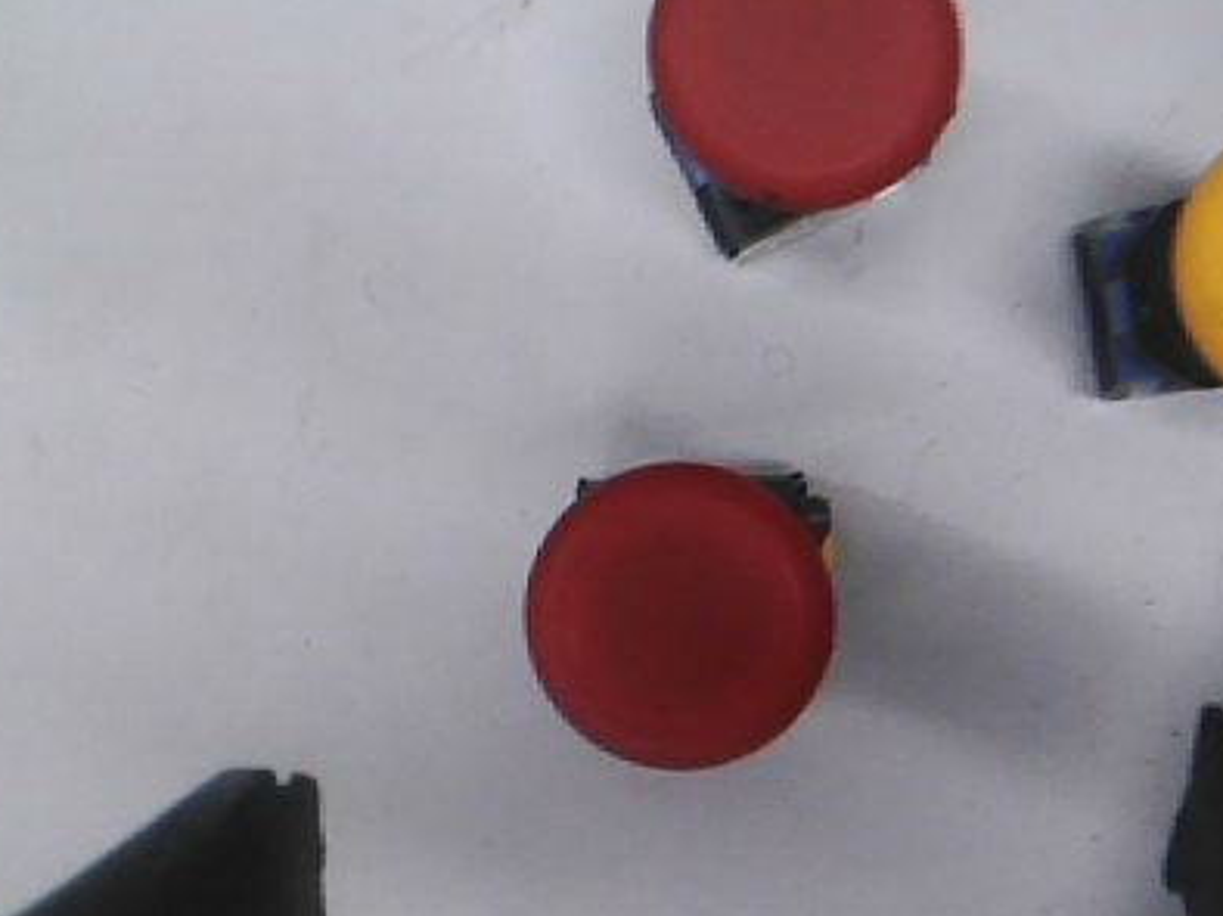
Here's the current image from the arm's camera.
**Question:** To grasp the red button at 681,610, what opening width is needed? Answer in a sentence.
**Answer:** I'd put it at 0.038 m.

**Question:** the depth at the red button at 681,610? Answer in a sentence.
**Answer:** The red button at 681,610 sits about 0.188 m away.

